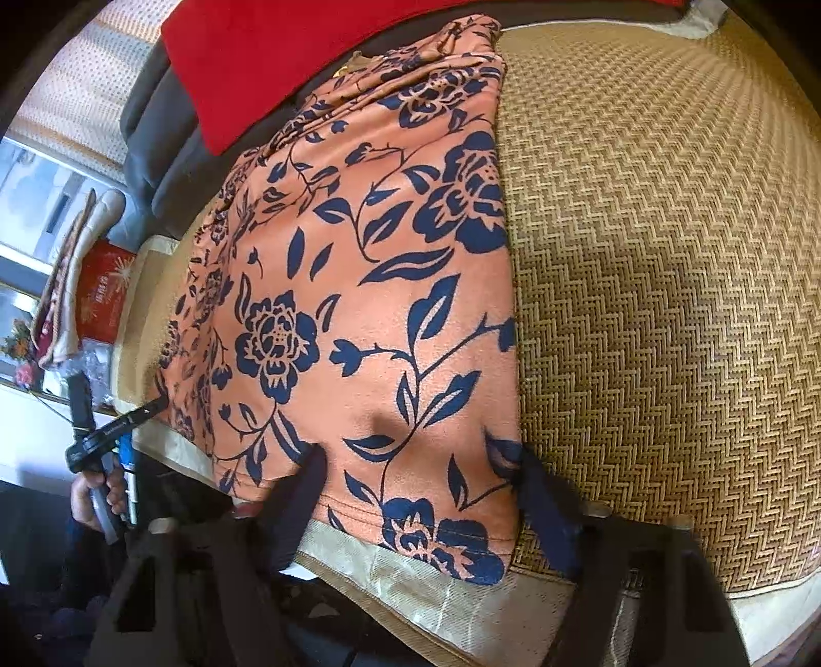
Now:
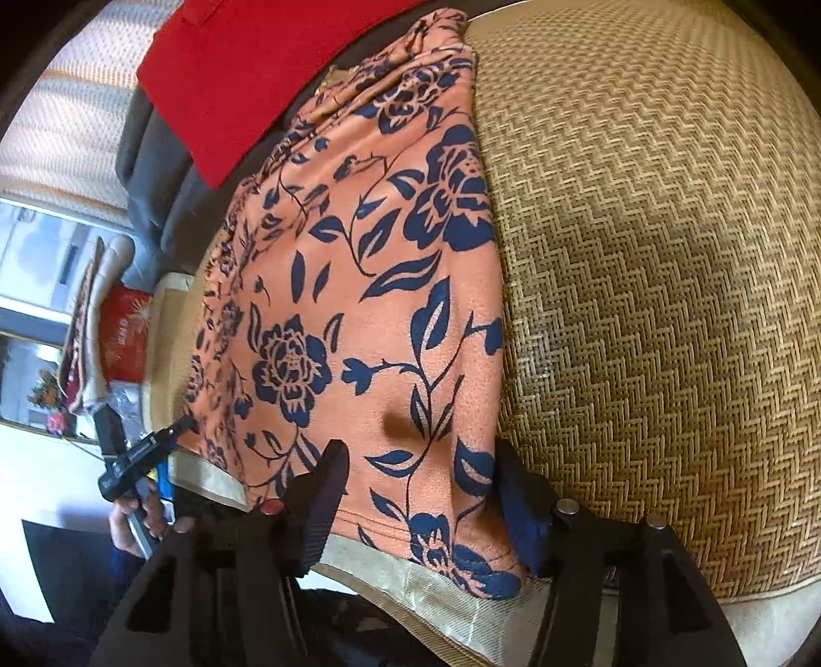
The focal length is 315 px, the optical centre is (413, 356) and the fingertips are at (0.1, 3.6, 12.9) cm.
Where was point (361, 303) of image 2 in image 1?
[360, 287]
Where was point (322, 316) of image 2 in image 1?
[317, 294]
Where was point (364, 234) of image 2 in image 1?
[371, 221]
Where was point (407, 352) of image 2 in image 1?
[401, 340]
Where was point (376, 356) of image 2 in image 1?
[368, 340]
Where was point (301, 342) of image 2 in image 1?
[291, 319]
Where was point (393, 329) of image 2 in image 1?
[390, 315]
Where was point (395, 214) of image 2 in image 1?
[406, 206]
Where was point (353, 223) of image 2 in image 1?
[362, 209]
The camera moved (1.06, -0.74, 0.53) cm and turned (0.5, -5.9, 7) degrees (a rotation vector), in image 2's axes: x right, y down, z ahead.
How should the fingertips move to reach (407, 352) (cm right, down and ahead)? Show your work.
Match in image 1: (401, 340)
Lens distortion: small
Corrected for the turn = (401, 340) rotated by (-0.5, 5.9, -7) degrees = (432, 342)
Shift in x = 432 - 407 = 25 px
Pixels from centre = 432 - 413 = 19 px
Depth = (focal length * move right - pixels from centre * move ahead) / shift = (315 * 1.06 - 19 * 0.53) / 25 = (333.9 - 10.07) / 25 = 323.83 / 25 = 13.0 cm
Right of the camera = (x - centre x) * depth / focal length = (407 - 413) * 13.0 / 315 = -0.2 cm
Down from the camera = (y - centre y) * depth / focal length = (352 - 356) * 13.0 / 315 = -0.2 cm
Offset = (right, down, depth) - fingertips = (-0.2, -0.2, 13.0) - (0.1, 3.6, 12.9) = (-0.3, -3.8, 0.1) cm
Between the fingers? no
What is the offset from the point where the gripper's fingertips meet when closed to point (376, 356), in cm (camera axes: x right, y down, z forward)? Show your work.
Match in image 1: (368, 340)
Lens distortion: small
Corrected for the turn = (368, 340) rotated by (-0.5, 5.9, -7) degrees = (399, 346)
Shift in x = 399 - 376 = 23 px
Pixels from centre = 399 - 413 = -14 px
Depth = (focal length * move right - pixels from centre * move ahead) / shift = (315 * 1.06 - (-14) * 0.53) / 23 = (333.9 - (-7.42)) / 23 = 341.32 / 23 = 14.8 cm
Right of the camera = (x - centre x) * depth / focal length = (376 - 413) * 14.8 / 315 = -1.7 cm
Down from the camera = (y - centre y) * depth / focal length = (356 - 356) * 14.8 / 315 = 0.0 cm
Offset = (right, down, depth) - fingertips = (-1.7, 0.0, 14.8) - (0.1, 3.6, 12.9) = (-1.8, -3.6, 1.9) cm
Between the fingers? no
